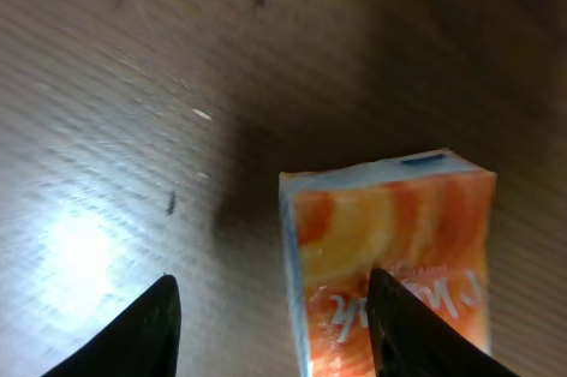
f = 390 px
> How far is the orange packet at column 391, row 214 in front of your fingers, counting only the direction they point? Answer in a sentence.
To be level with the orange packet at column 391, row 214, the gripper must still advance 0.9 cm.
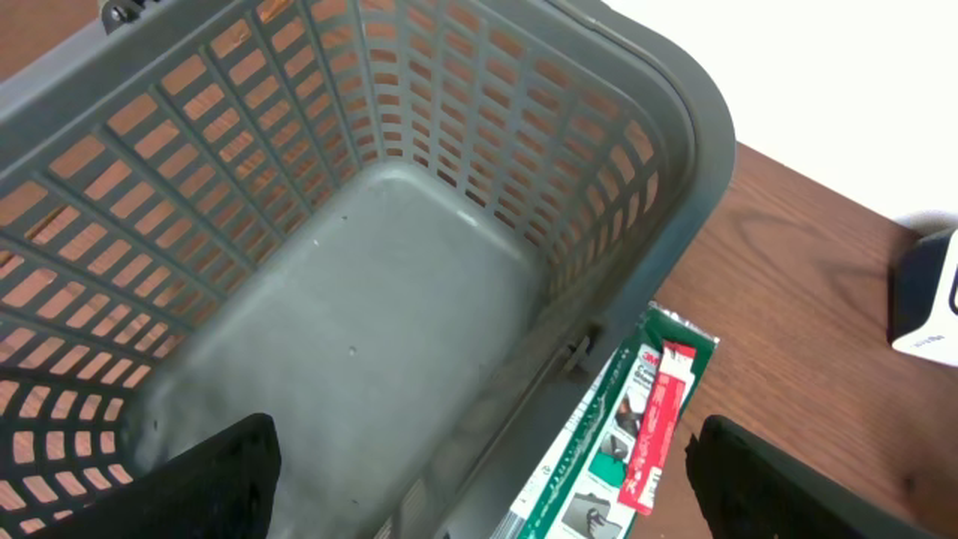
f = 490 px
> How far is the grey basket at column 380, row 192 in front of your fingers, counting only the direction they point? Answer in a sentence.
To be level with the grey basket at column 380, row 192, the gripper must still advance 40.8 cm.
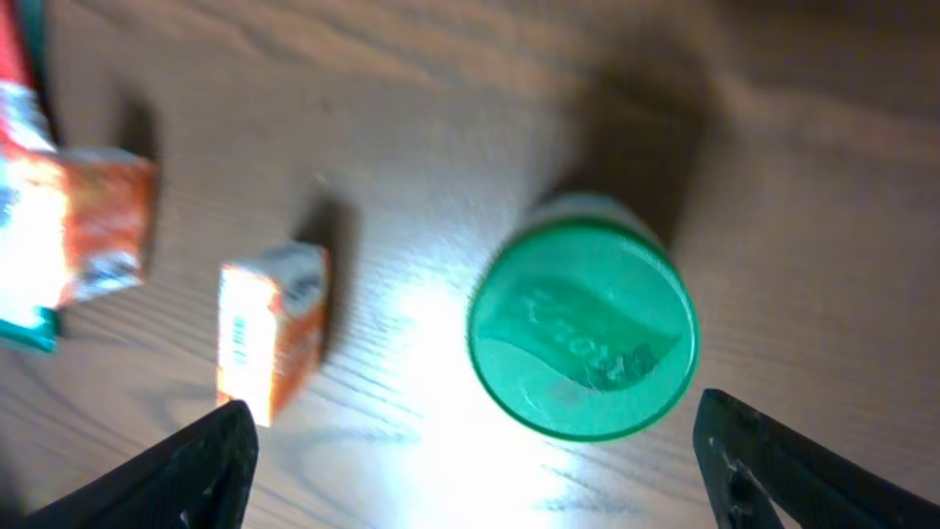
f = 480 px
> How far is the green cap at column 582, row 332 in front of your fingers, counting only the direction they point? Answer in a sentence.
To be level with the green cap at column 582, row 332, the gripper must still advance 4.4 cm.
